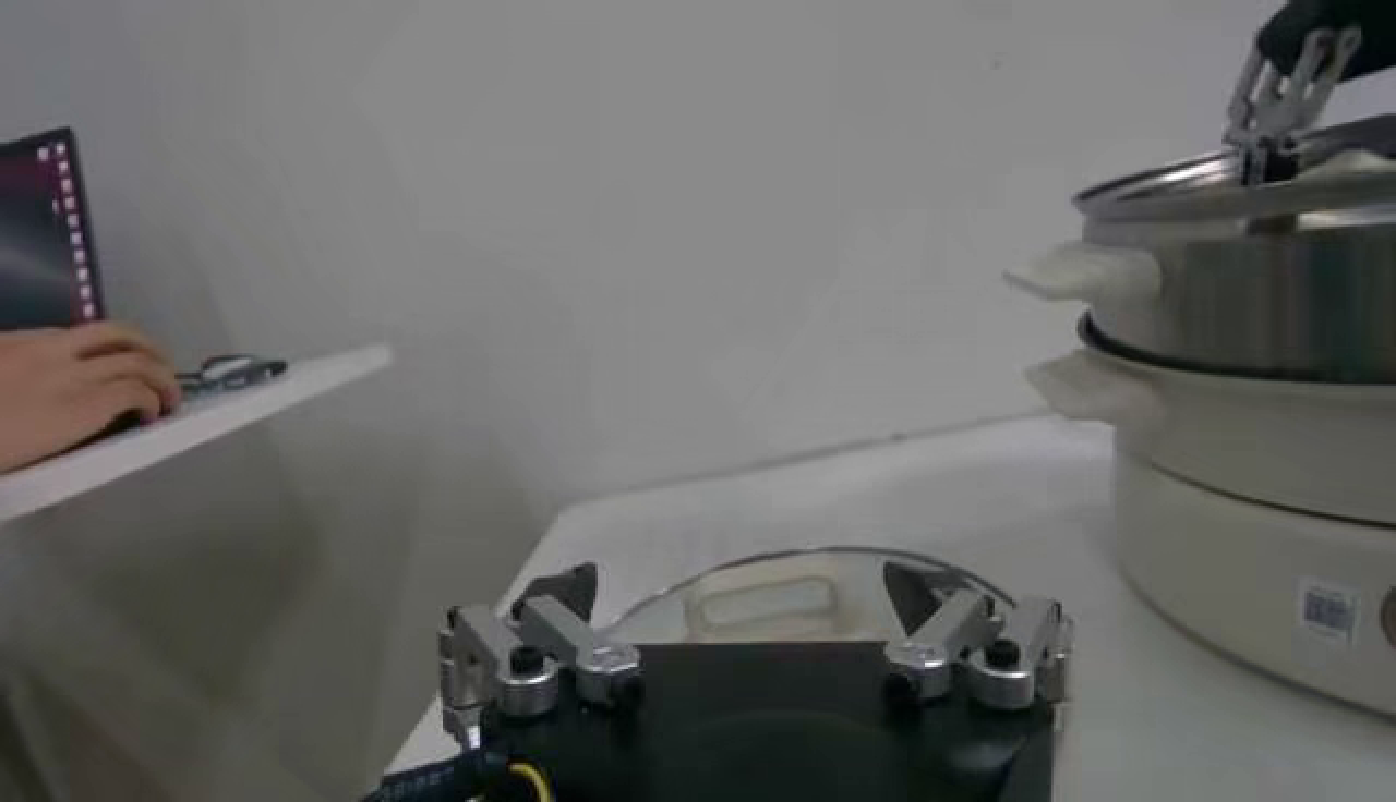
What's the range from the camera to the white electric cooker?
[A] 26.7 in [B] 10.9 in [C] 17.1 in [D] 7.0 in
[B] 10.9 in
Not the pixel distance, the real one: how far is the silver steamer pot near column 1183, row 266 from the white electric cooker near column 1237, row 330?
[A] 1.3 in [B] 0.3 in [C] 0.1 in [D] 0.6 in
[A] 1.3 in
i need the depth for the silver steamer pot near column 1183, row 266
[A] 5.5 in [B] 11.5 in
[B] 11.5 in
